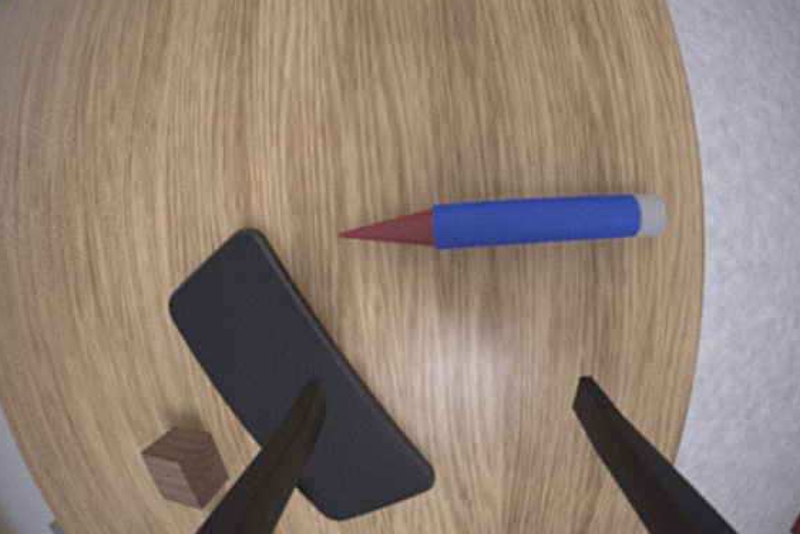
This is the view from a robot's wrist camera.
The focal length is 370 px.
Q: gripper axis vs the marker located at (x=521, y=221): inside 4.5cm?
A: Nope.
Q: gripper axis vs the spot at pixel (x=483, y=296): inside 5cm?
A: Yep.
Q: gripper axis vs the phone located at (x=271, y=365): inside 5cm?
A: Nope.
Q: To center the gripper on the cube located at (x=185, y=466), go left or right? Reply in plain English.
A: To line up with the cube located at (x=185, y=466), the gripper must shift left.
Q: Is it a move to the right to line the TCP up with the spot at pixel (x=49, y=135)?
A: Nope.
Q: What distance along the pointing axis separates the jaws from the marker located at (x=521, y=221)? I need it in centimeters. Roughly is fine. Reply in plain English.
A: Measured along the approach axis, the fingertips are short of the marker located at (x=521, y=221) by 2cm.
